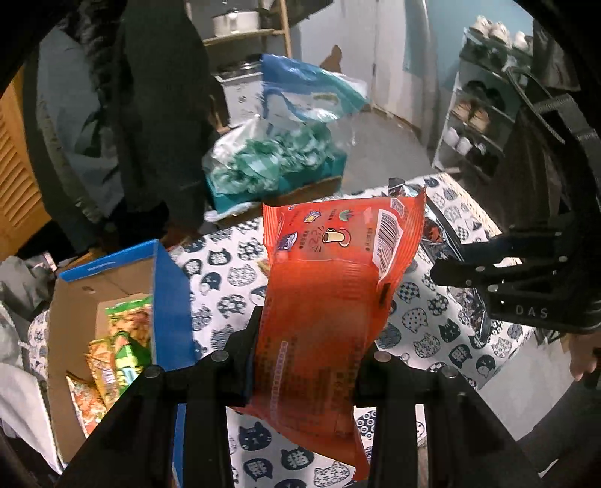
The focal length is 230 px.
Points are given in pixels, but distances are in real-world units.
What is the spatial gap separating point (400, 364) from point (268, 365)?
4.9 centimetres

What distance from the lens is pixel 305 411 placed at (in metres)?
0.069

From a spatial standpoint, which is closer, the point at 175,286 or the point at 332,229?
the point at 332,229

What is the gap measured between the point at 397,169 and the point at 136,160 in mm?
1193

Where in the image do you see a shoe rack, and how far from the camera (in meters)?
(477, 124), 0.713 meters

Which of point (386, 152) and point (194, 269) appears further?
point (386, 152)

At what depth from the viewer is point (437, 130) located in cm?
112.6

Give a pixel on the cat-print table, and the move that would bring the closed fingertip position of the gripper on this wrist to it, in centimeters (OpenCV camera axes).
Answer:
[432,334], offset (19.7, 8.5, 15.3)

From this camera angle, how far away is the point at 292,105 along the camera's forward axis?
15.90 inches

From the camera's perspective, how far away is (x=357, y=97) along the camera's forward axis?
13.94 inches

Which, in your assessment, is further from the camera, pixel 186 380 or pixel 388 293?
pixel 388 293

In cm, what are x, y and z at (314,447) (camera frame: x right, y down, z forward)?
(0.6, 8.1, 7.1)

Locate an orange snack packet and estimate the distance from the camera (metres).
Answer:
[331,300], 0.084 metres

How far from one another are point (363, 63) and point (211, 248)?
5.829ft

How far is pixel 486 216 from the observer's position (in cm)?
37.9

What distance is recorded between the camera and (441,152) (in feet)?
3.379

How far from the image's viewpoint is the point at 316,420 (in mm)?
68

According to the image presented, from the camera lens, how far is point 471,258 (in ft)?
0.461

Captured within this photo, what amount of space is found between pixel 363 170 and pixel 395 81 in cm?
93.7

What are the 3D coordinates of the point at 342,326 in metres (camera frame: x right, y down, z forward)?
(0.015, 0.026, 0.079)
